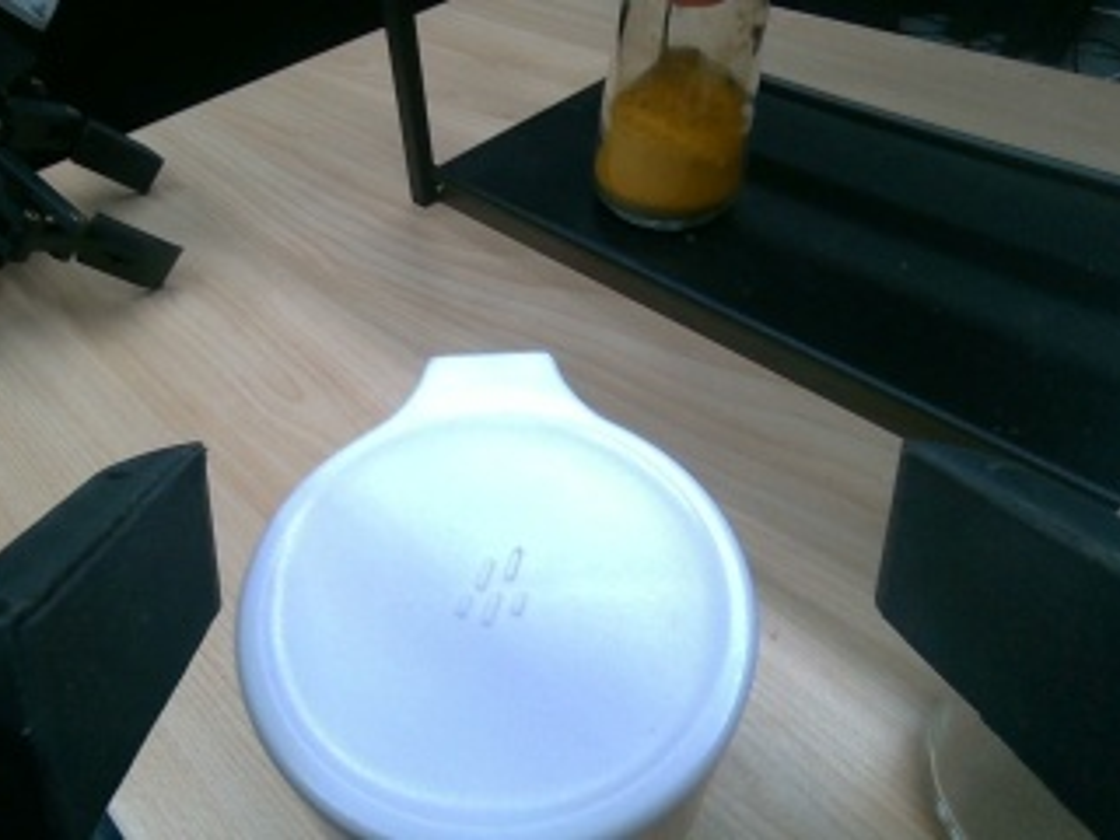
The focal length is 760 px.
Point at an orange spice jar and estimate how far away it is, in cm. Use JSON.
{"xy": [680, 78], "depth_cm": 28.8}
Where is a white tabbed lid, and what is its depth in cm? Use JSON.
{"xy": [495, 638], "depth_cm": 8.2}
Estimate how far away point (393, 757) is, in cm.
7.5
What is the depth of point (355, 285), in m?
0.345
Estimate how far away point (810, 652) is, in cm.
21.4
